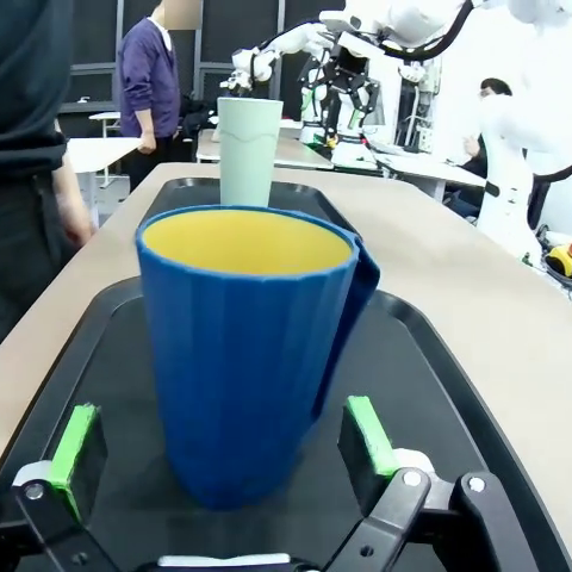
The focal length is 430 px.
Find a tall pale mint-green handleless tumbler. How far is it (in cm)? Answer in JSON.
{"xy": [250, 122], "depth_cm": 52.2}
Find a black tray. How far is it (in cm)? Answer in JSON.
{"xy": [179, 193], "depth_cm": 66.5}
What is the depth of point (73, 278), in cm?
38.6
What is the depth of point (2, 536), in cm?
8.3
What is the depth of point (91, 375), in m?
0.259
